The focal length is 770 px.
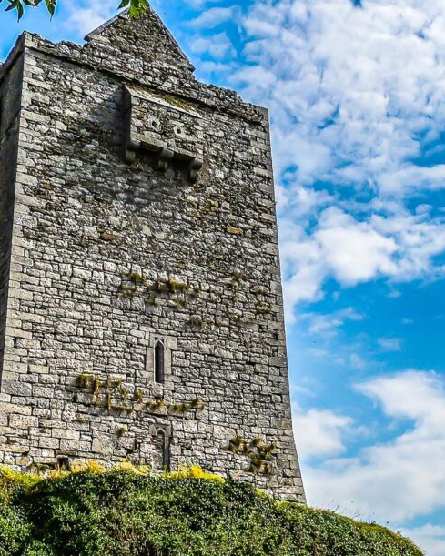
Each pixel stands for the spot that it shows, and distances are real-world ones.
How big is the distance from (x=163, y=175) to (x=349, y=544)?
7091 millimetres

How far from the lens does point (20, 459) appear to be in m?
10.4

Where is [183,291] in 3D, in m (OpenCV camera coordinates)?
(-0.67, 0.24, 13.18)

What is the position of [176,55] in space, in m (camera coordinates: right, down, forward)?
(-0.92, -4.33, 15.32)

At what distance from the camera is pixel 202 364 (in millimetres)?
12774

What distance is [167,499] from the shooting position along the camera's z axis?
8991 mm

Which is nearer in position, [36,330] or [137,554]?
[137,554]

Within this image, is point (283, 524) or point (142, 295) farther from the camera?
point (142, 295)

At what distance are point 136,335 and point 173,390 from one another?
1.07m

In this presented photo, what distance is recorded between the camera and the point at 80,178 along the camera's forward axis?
42.3 feet

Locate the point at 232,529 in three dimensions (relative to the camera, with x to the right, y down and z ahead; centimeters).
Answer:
(12, 301, 913)

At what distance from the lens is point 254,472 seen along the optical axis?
12.4 m

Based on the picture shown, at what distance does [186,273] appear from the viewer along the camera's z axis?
13386 mm

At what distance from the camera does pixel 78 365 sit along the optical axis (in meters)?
11.5

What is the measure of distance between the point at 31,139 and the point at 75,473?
623cm

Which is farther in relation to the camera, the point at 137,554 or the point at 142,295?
the point at 142,295

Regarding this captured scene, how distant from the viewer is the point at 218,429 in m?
12.4

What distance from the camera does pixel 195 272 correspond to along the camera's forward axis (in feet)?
44.3

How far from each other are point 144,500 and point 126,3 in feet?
17.4

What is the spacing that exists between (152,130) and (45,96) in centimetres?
192

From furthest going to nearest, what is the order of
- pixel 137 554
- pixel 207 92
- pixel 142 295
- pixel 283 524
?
pixel 207 92 > pixel 142 295 > pixel 283 524 > pixel 137 554

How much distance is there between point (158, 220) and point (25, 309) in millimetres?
3159

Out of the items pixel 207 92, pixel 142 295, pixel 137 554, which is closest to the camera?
pixel 137 554
